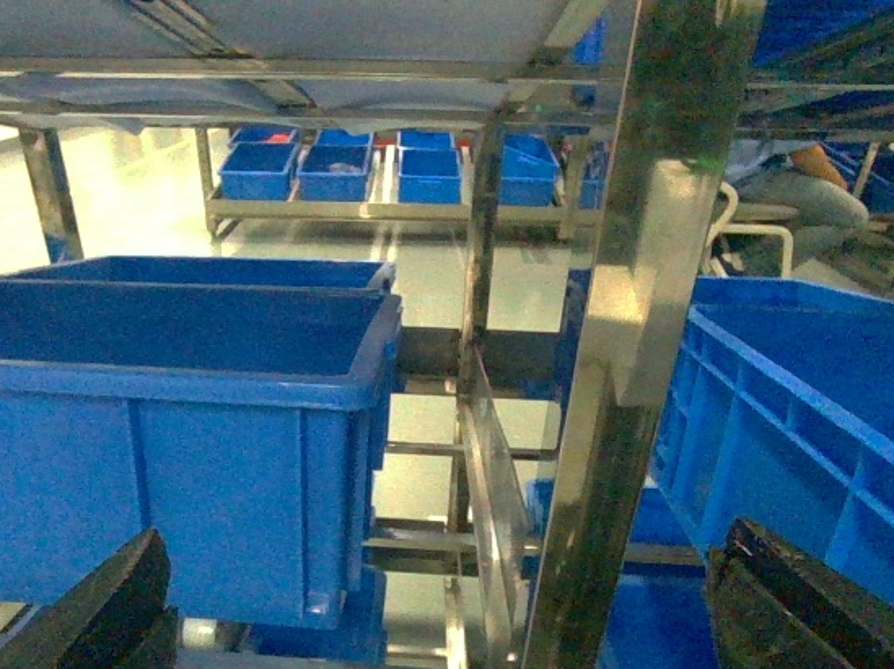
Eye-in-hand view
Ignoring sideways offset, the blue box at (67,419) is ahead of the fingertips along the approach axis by 259 millimeters.
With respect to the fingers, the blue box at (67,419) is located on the left.
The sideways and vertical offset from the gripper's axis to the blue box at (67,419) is 195 millimeters left and 136 millimeters down.
